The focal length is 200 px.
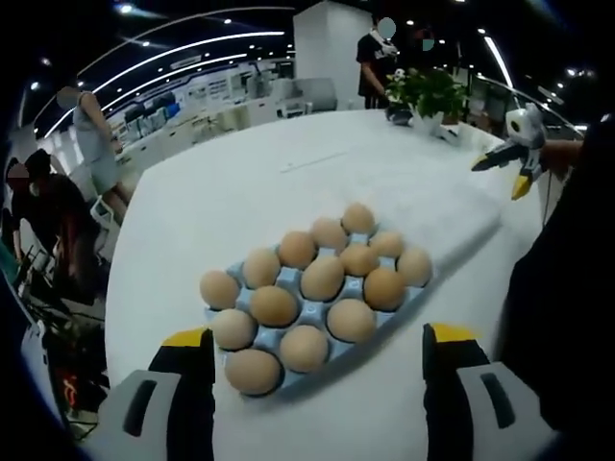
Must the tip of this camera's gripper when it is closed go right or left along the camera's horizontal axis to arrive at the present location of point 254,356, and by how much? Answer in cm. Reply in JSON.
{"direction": "left", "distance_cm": 4.6}

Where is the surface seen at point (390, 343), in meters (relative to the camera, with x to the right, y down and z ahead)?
(0.080, 0.114, 0.181)

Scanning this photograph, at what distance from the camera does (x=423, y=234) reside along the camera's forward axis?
0.818 feet

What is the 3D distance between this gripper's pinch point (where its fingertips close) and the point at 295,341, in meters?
0.043

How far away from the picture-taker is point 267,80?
103.71 inches

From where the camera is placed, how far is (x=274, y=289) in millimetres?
180

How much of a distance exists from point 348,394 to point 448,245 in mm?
219

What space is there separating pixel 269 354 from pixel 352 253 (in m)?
0.127

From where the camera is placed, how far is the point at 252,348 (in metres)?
0.158

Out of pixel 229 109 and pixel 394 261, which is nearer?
pixel 394 261

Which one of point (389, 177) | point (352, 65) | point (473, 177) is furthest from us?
point (352, 65)

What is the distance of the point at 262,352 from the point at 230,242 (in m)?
0.200

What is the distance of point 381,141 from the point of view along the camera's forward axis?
2.055 feet

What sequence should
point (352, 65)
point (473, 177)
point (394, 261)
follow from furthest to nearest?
point (352, 65) > point (473, 177) > point (394, 261)

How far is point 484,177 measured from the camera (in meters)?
0.453

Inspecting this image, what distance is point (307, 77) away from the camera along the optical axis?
9.544 ft

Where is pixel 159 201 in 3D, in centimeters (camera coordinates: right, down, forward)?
(-42.0, -9.0, 43.4)

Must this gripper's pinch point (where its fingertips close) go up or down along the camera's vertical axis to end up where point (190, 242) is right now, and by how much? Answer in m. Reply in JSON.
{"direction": "up", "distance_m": 0.036}

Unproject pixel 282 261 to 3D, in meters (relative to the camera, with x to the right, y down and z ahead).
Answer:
(-0.034, 0.030, 0.221)

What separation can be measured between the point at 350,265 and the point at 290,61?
18.216 feet

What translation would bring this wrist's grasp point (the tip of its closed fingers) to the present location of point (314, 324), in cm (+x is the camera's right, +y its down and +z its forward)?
(0.3, 3.0, 4.6)

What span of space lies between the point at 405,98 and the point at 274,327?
3.238 feet

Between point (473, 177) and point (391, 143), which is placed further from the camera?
point (391, 143)

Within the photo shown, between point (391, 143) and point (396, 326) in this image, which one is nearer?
point (396, 326)

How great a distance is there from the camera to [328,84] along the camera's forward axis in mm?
2240

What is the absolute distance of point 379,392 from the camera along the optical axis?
0.144m

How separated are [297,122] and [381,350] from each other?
986mm
